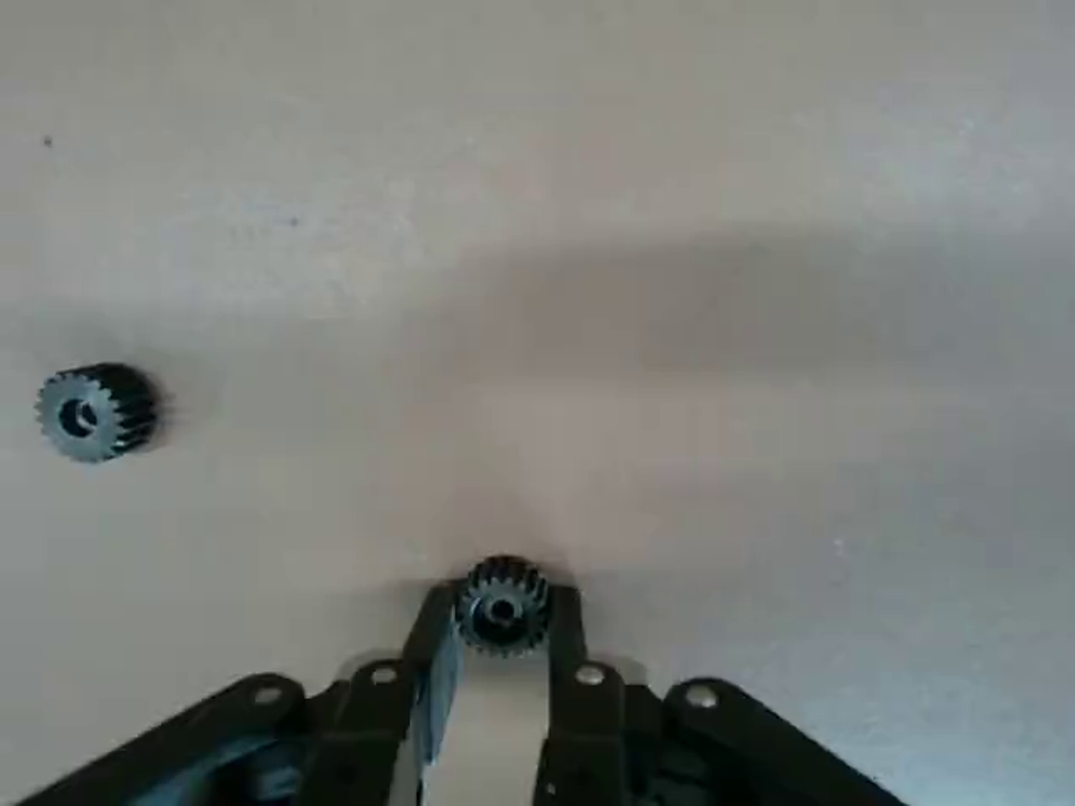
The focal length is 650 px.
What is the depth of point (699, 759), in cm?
9.6
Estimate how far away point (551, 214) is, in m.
0.141
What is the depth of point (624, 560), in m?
0.157
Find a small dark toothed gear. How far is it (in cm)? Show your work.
Pixel: (98, 407)
Opposite edges: (89, 367), (107, 459)
Span in the image = √((107 - 89)² + (459 - 367)²) = 94 px
Actual span ≈ 2.1 cm
Depth = focal length × actual span / span in the image = 650 × 2.1 / 94 = 14.5 cm
